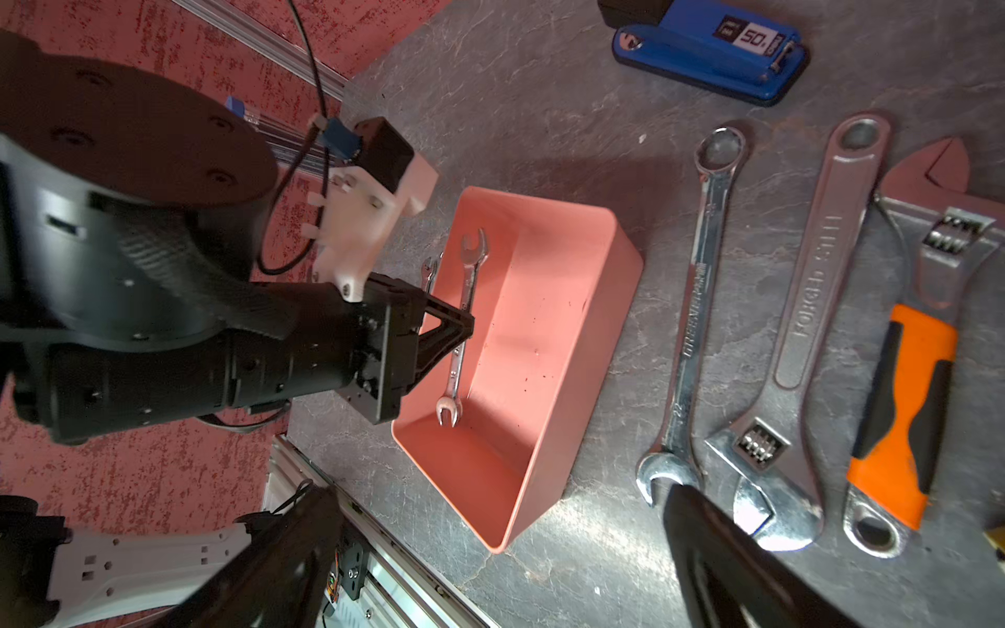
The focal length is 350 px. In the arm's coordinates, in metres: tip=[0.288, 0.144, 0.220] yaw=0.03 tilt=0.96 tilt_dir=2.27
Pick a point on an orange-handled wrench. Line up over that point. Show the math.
Orange-handled wrench: at (884, 472)
Spot straight below the gripper: (695, 441)
Gap right in the picture ≈ 0.090 m
Gap up in the picture ≈ -0.007 m
Picture right, in the arm's axes = (cos(yaw), sin(yaw)) = (cos(0.03), sin(0.03)) = (1.000, 0.030)
Picture up, in the arm's axes = (-sin(yaw), cos(yaw)) = (-0.030, 1.000)
Move = gap right × picture right + gap up × picture up = 0.090 × (1.000, 0.030) + (-0.007) × (-0.030, 1.000) = (0.090, -0.004) m
Goal = tip + move = (0.288, 0.144) + (0.090, -0.004) = (0.378, 0.140) m
Distance to move = √(0.090² + (-0.004)²) = 0.090 m
Already lined up (within 0.02 m)? 0.090 ≥ 0.02, so no
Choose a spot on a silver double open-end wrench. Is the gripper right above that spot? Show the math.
Silver double open-end wrench: at (720, 153)
Spot straight below the gripper: (695, 441)
Gap right in the picture ≈ 0.041 m
Gap up in the picture ≈ 0.194 m
Picture right, in the arm's axes = (cos(yaw), sin(yaw)) = (cos(0.03), sin(0.03)) = (1.000, 0.030)
Picture up, in the arm's axes = (-sin(yaw), cos(yaw)) = (-0.030, 1.000)
Move = gap right × picture right + gap up × picture up = 0.041 × (1.000, 0.030) + 0.194 × (-0.030, 1.000) = (0.035, 0.195) m
Goal = tip + move = (0.288, 0.144) + (0.035, 0.195) = (0.323, 0.339) m
Distance to move = √(0.035² + 0.195²) = 0.198 m
Lined up (within 0.02 m)? 0.198 ≥ 0.02, so no
